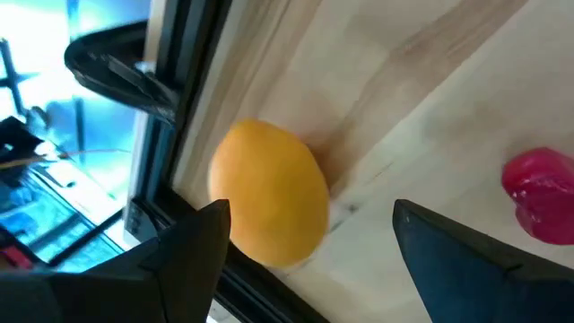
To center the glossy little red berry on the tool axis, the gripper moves 7.0 centimetres to the right and 1.1 centimetres up.
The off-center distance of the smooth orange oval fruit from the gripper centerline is 1.8 centimetres to the left.
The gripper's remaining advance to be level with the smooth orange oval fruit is 2.1 centimetres.
